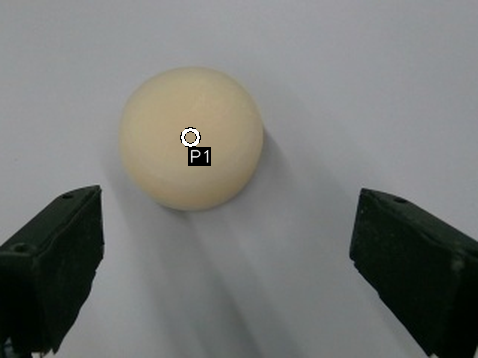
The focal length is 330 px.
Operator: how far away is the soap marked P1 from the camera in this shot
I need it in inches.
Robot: about 5.2 inches
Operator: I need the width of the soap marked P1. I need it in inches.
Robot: about 2.6 inches
